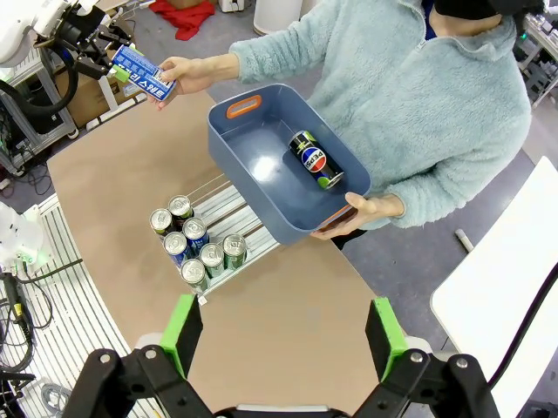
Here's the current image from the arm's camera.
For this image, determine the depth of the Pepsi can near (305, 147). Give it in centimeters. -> 60.2 cm
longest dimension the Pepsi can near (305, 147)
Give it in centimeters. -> 12.7 cm
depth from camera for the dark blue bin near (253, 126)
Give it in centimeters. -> 66.5 cm
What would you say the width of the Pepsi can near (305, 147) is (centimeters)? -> 4.9 cm
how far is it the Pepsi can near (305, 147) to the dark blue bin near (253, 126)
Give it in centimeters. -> 13.8 cm
